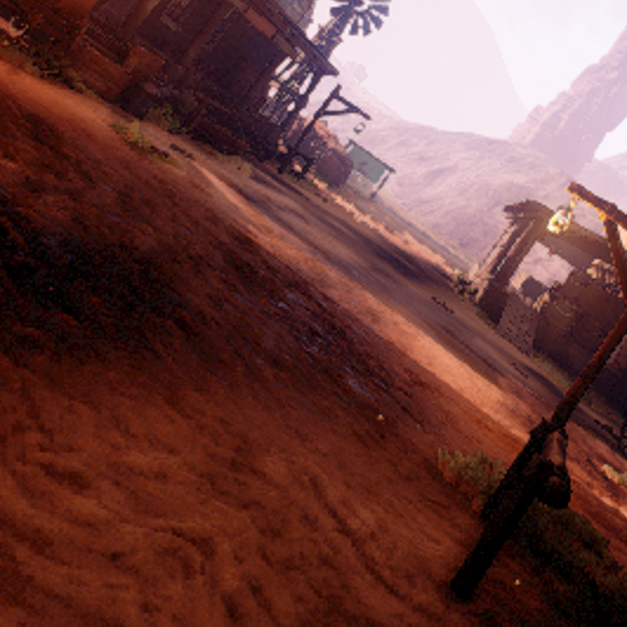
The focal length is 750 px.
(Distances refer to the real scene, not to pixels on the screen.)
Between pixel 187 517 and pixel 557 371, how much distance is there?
1726cm

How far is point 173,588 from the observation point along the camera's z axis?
3.34 meters

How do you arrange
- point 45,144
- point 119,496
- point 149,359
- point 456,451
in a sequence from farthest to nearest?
point 45,144 > point 456,451 > point 149,359 > point 119,496

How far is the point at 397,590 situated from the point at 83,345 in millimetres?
2203

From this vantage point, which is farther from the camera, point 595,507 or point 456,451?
point 595,507

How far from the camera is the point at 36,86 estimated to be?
11.1 m

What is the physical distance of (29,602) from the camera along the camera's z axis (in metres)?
2.91

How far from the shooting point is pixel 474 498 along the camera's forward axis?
6.33 meters

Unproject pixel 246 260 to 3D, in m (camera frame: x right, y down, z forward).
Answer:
(-0.74, -0.69, 9.42)

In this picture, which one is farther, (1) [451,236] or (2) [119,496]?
(1) [451,236]

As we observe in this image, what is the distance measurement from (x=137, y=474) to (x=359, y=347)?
5181 millimetres

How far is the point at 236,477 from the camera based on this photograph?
446cm

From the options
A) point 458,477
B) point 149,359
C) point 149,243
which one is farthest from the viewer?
point 149,243

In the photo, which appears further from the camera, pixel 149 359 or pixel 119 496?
pixel 149 359

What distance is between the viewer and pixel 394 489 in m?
5.70

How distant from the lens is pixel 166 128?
50.6ft

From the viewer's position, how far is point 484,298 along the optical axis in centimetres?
2285

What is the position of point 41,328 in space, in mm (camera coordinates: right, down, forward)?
(-1436, 27, 4668)

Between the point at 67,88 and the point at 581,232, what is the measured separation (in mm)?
14543

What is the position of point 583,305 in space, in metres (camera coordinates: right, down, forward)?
(8.02, -0.19, 21.81)

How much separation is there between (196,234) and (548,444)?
4956 mm

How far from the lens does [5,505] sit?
10.6ft

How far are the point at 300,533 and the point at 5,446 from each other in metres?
1.50
